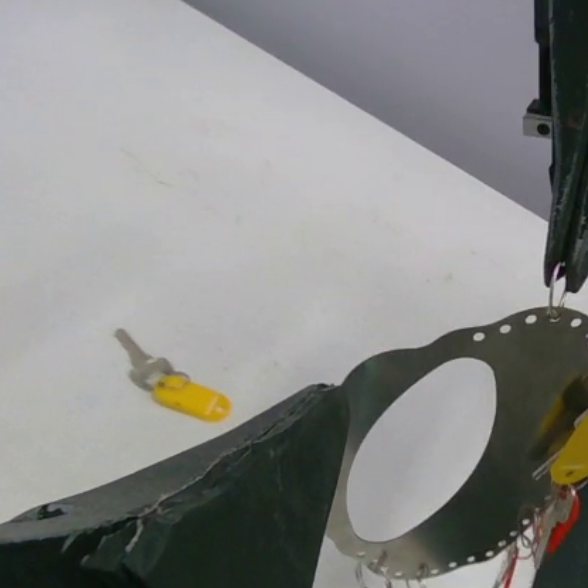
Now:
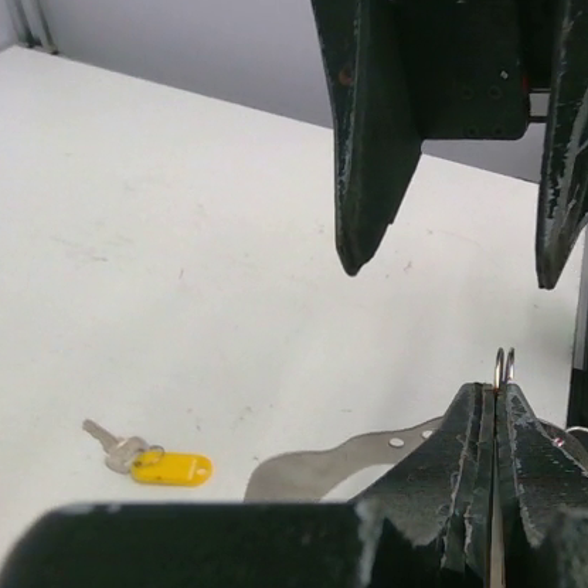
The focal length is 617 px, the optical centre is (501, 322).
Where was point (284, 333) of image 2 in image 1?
[322, 304]
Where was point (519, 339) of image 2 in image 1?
hidden
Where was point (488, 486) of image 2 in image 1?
on the gripper
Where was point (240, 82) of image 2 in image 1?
[325, 66]
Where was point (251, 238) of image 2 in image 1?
[309, 208]
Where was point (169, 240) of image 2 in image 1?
[233, 186]
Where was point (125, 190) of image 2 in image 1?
[201, 129]
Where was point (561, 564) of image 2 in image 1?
on the gripper
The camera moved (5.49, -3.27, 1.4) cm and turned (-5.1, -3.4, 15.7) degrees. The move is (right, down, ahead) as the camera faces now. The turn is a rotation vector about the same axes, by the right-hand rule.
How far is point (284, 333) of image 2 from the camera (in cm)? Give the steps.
Same point in image 1: (322, 304)
Lens distortion: small
With the camera's turn undone = (322, 304) rotated by (5.1, 3.4, -15.7) degrees = (355, 294)
Shift in x = 355 - 284 = 71 px
Pixels from centre = 355 - 501 = -146 px
Depth = (focal length · move right - pixels from centre · move ahead) / shift = (617 · 5.49 - (-146) · 1.4) / 71 = (3387.33 - (-204.4)) / 71 = 3591.73 / 71 = 50.6 cm
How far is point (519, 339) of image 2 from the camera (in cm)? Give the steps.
Same point in image 1: hidden, so can't triangulate
Depth by eye ≈ 55.2 cm
